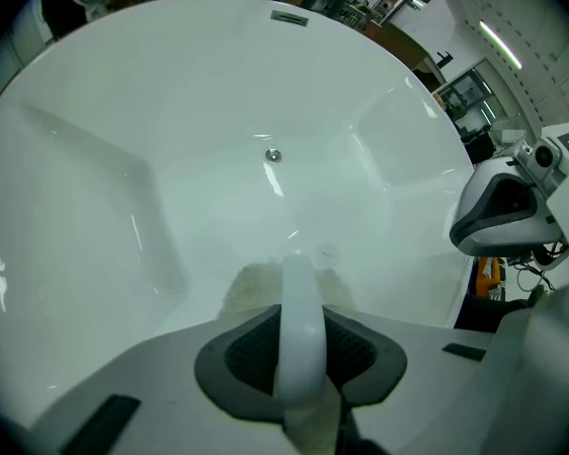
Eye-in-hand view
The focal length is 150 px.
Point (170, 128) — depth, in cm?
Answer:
35.4 cm
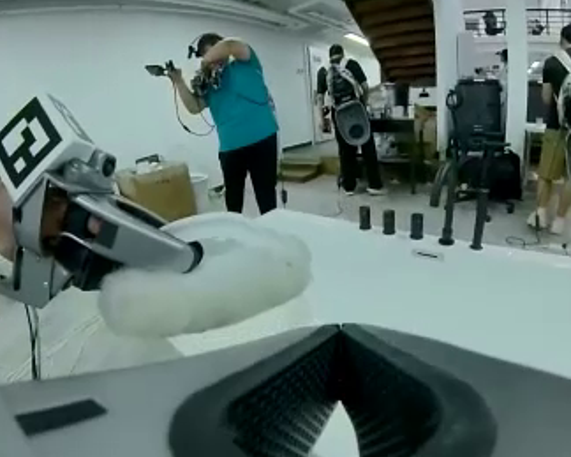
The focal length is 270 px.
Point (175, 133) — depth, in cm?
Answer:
304.7 cm
